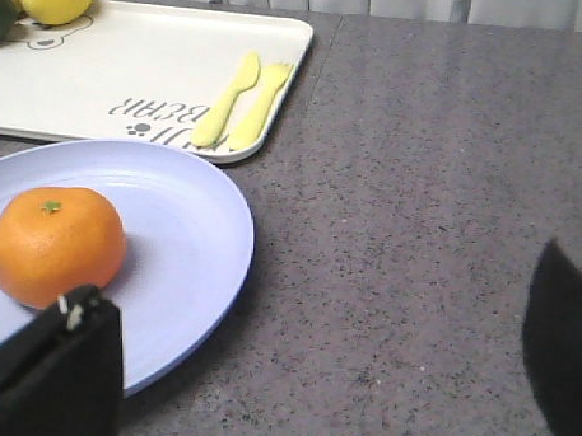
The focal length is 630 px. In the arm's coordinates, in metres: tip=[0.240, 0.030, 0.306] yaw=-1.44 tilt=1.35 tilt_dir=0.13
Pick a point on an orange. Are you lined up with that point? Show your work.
Orange: at (56, 243)
Going straight down, the gripper lands: below the image
Offset right in the image: about -0.139 m
Offset up in the image: about 0.175 m
Image right, in the arm's axes = (cos(yaw), sin(yaw)) = (cos(-1.44), sin(-1.44)) = (0.130, -0.991)
Image up, in the arm's axes = (-sin(yaw), cos(yaw)) = (0.991, 0.130)
Move = offset right * image right + offset up * image up = -0.139 * (0.130, -0.991) + 0.175 * (0.991, 0.130) = (0.155, 0.160) m
New position = tip + move = (0.240, 0.030) + (0.155, 0.160) = (0.395, 0.190) m
Distance to move = sqrt(0.155^2 + 0.160^2) = 0.223 m
Lined up (within 0.02 m)? 0.223 >= 0.02, so no
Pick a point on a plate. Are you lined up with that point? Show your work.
Plate: at (189, 233)
Going straight down, the gripper lands: below the image
Offset right in the image: about -0.086 m
Offset up in the image: about 0.237 m
Image right, in the arm's axes = (cos(yaw), sin(yaw)) = (cos(-1.44), sin(-1.44)) = (0.130, -0.991)
Image up, in the arm's axes = (-sin(yaw), cos(yaw)) = (0.991, 0.130)
Move = offset right * image right + offset up * image up = -0.086 * (0.130, -0.991) + 0.237 * (0.991, 0.130) = (0.224, 0.116) m
New position = tip + move = (0.240, 0.030) + (0.224, 0.116) = (0.464, 0.146) m
Distance to move = sqrt(0.224^2 + 0.116^2) = 0.252 m
Lined up (within 0.02 m)? 0.252 >= 0.02, so no
